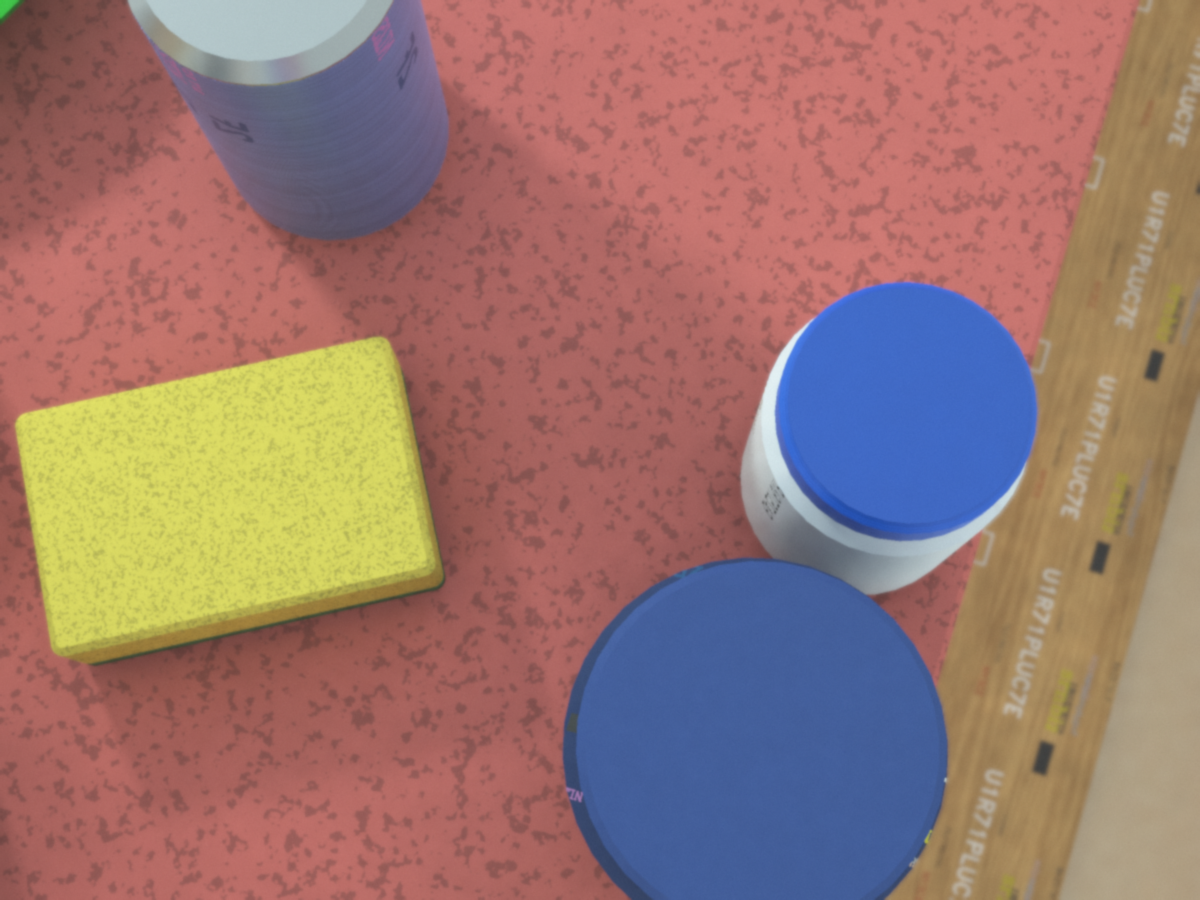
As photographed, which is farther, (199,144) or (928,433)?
(199,144)

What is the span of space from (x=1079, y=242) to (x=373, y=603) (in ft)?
3.45

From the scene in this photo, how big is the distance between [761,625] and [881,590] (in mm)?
115

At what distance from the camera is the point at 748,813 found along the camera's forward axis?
0.38m

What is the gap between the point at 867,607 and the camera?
15.46 inches

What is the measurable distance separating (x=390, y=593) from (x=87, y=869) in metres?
0.11

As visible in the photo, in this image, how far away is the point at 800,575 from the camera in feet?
1.29

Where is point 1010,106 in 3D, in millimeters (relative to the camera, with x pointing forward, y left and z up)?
(540, -121, 101)

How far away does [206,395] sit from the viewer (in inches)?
19.33

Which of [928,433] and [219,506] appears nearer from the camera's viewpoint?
[928,433]

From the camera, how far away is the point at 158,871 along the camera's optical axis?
0.50 metres

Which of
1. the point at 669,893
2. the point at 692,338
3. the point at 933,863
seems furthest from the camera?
the point at 933,863

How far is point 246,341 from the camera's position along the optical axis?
1.732ft

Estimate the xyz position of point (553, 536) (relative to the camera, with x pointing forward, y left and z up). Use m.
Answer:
(0.516, 0.013, -0.024)

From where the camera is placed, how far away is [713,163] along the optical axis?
0.54 meters

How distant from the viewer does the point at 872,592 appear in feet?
1.65

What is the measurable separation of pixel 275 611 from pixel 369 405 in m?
0.06
